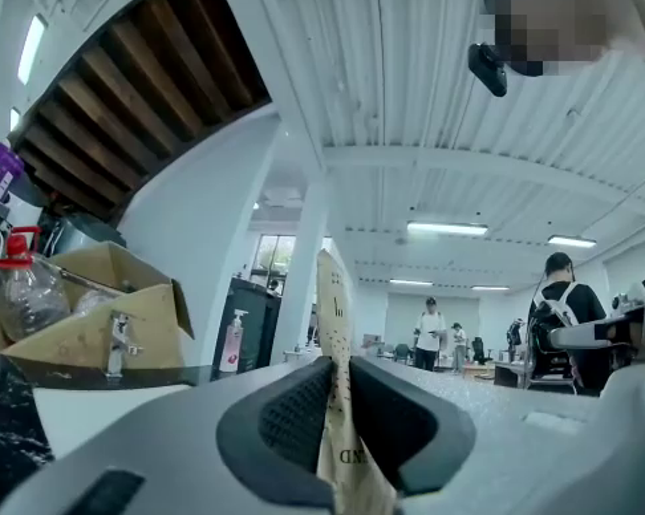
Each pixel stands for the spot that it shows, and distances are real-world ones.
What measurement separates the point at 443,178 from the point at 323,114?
5.321ft

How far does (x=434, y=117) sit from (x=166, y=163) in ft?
8.424

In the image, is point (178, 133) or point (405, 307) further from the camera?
point (405, 307)

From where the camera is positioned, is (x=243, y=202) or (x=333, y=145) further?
(x=333, y=145)

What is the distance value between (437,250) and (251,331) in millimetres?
3949

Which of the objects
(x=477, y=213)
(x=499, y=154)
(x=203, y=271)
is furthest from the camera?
(x=477, y=213)

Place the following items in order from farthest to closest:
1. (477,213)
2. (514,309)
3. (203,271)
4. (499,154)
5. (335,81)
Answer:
(514,309) > (477,213) > (499,154) > (335,81) > (203,271)

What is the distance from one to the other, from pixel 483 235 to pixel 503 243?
61.2 centimetres

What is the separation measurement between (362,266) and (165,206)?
4590mm

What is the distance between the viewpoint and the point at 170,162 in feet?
5.269

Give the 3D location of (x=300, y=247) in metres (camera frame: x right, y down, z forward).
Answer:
(-0.226, -0.102, 2.065)

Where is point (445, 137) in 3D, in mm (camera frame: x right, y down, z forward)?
(1218, -1230, 1627)

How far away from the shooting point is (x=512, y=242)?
295.4 cm

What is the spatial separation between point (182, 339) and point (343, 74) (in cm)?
222.6

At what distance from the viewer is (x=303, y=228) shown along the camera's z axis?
84.31 inches

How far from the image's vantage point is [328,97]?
1540mm

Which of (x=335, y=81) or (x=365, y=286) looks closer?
(x=335, y=81)

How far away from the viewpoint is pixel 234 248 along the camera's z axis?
3.986 ft

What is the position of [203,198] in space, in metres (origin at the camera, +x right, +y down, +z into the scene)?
(-0.918, -0.448, 1.417)

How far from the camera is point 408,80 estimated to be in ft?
4.019

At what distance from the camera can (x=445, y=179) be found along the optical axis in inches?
84.39

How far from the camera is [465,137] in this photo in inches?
60.89

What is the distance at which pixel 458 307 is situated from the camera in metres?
5.522
